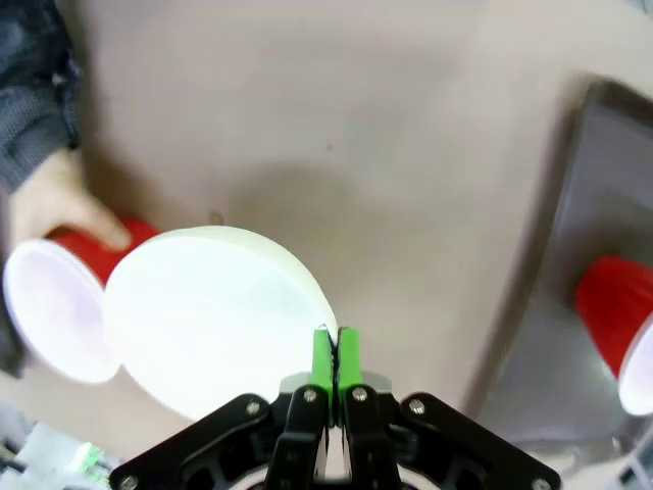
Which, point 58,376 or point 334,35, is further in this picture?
point 58,376

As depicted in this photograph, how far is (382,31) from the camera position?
209 mm

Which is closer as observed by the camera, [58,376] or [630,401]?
[630,401]

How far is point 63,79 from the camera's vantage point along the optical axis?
7.81 inches

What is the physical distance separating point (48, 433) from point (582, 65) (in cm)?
92.5

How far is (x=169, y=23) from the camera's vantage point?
211 millimetres

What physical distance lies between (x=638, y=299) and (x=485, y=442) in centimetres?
18.4

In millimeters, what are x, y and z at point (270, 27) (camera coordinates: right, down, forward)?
(-40, -149, 212)

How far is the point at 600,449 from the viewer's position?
334mm

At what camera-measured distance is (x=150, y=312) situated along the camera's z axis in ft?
0.536

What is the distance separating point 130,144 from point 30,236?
10.3 centimetres

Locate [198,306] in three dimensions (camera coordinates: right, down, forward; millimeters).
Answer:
(-64, 26, 168)

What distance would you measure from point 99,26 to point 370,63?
8.47 inches

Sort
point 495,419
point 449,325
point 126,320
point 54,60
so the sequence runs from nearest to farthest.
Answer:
1. point 126,320
2. point 54,60
3. point 449,325
4. point 495,419

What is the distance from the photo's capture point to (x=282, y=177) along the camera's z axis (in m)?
0.251

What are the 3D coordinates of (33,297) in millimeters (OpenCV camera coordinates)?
(-188, 28, 179)

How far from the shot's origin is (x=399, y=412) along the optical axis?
97mm

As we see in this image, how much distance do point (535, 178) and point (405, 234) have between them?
0.106 m

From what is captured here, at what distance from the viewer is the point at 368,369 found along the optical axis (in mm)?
305

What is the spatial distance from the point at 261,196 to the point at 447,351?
0.640 feet

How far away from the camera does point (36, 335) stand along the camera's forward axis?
189 mm

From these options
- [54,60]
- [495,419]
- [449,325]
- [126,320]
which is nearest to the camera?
[126,320]

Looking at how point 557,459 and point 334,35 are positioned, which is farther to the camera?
point 557,459
